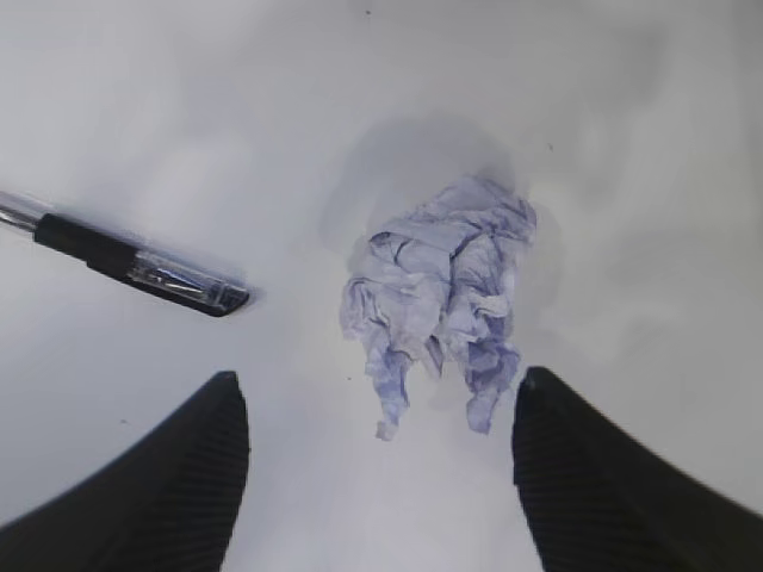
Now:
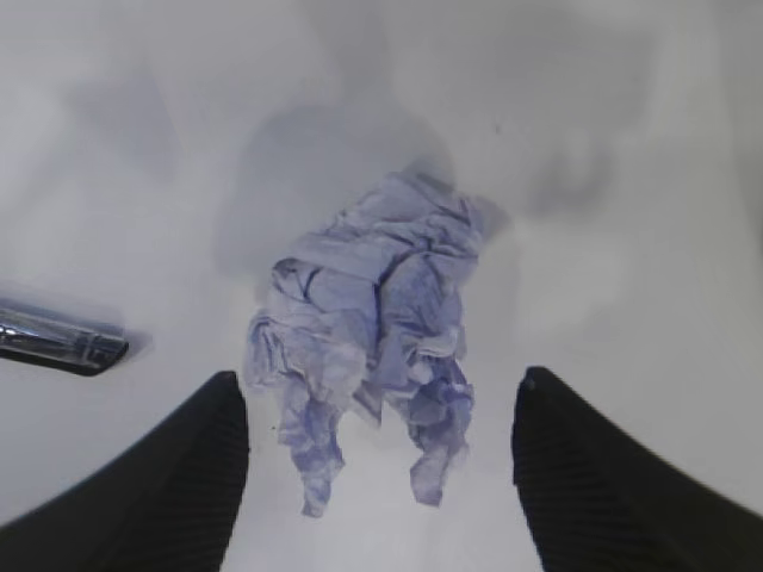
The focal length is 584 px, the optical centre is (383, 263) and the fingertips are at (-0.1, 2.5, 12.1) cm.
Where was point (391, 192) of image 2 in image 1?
[465, 188]
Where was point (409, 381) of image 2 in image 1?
[473, 329]
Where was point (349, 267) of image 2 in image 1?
[432, 240]
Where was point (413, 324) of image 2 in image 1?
[478, 287]
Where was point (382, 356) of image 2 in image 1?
[453, 309]
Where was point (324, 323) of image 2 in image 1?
[409, 281]
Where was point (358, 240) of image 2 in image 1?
[437, 223]
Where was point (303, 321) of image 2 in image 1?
[393, 279]
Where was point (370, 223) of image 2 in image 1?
[446, 212]
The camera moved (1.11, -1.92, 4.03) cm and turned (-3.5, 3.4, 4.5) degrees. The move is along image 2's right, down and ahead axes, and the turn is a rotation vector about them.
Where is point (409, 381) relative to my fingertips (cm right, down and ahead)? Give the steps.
In image 1: (473, 329)
Lens distortion: small
With the camera's turn undone = (473, 329) rotated by (3.5, -3.4, -4.5) degrees = (441, 287)
Shift in y = 287 - 381 = -94 px
Pixels from centre = 287 - 263 = 24 px
Depth = (focal length × move down - pixels from centre × move ahead) / shift = (584 × (-1.92) - 24 × 4.03) / (-94) = (-1121.28 - 96.72) / (-94) = -1218 / (-94) = 13.0 cm
Right of the camera = (x - centre x) × depth / focal length = (409 - 383) × 13.0 / 584 = 0.6 cm
Down from the camera = (y - centre y) × depth / focal length = (381 - 263) × 13.0 / 584 = 2.6 cm
From the fingertips = (right, down, depth) - fingertips = (0.6, 2.6, 13.0) - (-0.1, 2.5, 12.1) = (0.7, 0.1, 0.9) cm
Between the fingers? maybe
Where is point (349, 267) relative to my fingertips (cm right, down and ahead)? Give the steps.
In image 1: (432, 240)
Lens distortion: small
With the camera's turn undone = (432, 240) rotated by (3.5, -3.4, -4.5) degrees = (394, 202)
Shift in y = 202 - 267 = -65 px
Pixels from centre = 202 - 263 = -61 px
Depth = (focal length × move down - pixels from centre × move ahead) / shift = (584 × (-1.92) - (-61) × 4.03) / (-65) = (-1121.28 - (-245.83)) / (-65) = -875.45 / (-65) = 13.5 cm
Right of the camera = (x - centre x) × depth / focal length = (349 - 383) × 13.5 / 584 = -0.8 cm
Down from the camera = (y - centre y) × depth / focal length = (267 - 263) × 13.5 / 584 = 0.1 cm
From the fingertips = (right, down, depth) - fingertips = (-0.8, 0.1, 13.5) - (-0.1, 2.5, 12.1) = (-0.7, -2.4, 1.4) cm
Between the fingers? no
